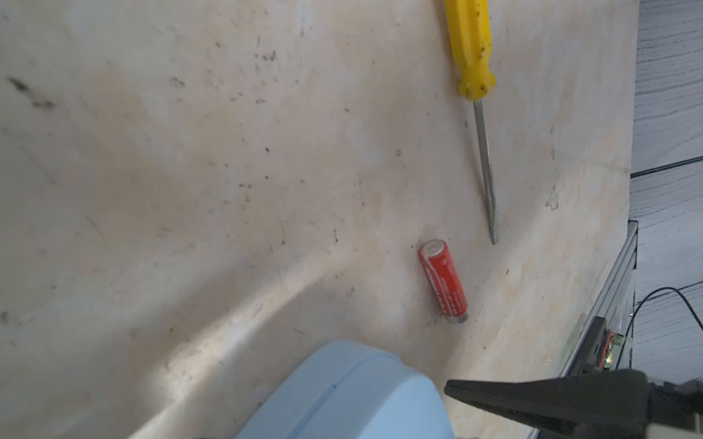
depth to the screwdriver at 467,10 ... 16.8 cm
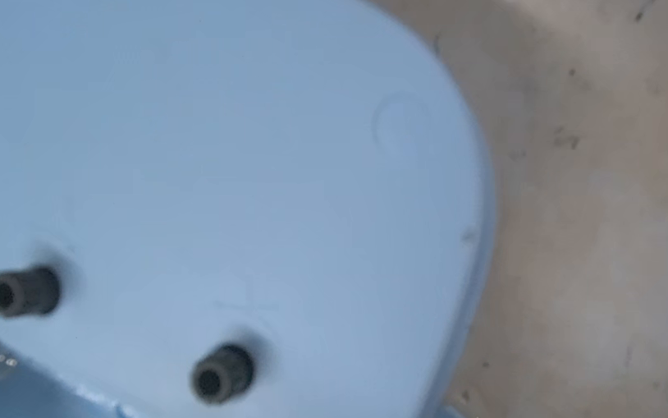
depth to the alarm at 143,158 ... 7.5 cm
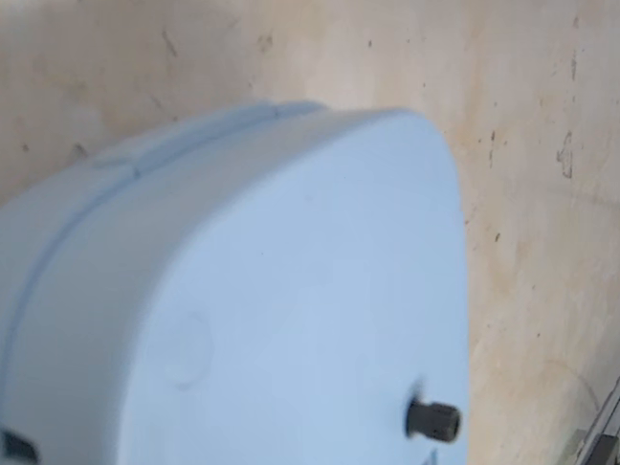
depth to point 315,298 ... 7.9 cm
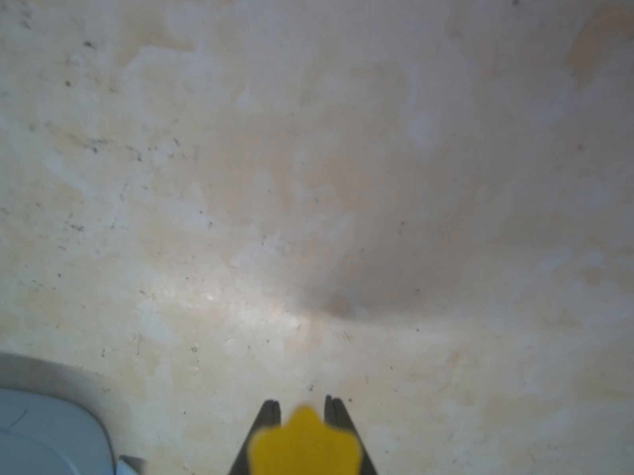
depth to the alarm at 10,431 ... 11.7 cm
